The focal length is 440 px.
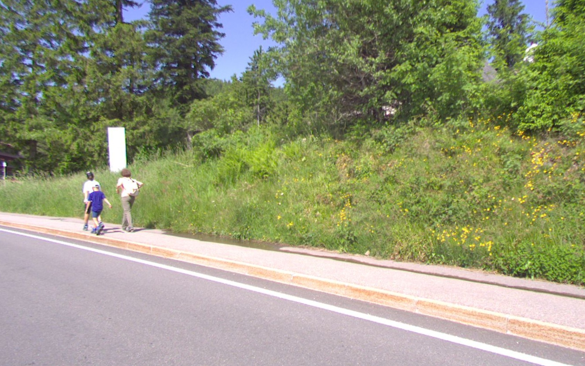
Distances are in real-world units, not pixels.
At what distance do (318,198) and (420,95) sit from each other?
3.66 meters

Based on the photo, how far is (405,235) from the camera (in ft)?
25.6

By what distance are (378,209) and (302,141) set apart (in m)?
4.84

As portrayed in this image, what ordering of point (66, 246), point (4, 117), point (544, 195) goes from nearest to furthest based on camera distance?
point (544, 195), point (66, 246), point (4, 117)

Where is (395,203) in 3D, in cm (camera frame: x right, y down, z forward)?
(209, 41, 871)

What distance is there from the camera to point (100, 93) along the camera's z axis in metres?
32.5

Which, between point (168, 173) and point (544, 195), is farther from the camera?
point (168, 173)

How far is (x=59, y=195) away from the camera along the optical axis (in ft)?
66.6

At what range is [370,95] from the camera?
12069 millimetres

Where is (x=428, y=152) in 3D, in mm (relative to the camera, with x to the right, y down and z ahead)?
(3064, -672, 9696)

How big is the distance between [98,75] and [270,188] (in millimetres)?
24637

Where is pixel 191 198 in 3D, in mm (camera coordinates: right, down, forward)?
(-2891, 434, 13104)

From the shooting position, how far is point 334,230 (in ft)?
31.1

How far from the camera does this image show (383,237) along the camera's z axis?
26.5ft

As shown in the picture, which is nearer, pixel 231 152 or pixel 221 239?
pixel 221 239

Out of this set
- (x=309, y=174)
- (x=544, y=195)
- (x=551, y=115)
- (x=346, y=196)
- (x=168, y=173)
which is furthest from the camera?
(x=168, y=173)

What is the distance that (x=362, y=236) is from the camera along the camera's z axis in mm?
8528

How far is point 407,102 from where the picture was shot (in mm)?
11885

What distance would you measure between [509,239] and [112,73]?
36681 millimetres

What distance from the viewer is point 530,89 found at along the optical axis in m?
8.76

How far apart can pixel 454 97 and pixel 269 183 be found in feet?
17.6

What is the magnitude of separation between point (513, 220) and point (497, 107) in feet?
12.9

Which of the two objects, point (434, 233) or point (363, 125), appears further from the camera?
point (363, 125)
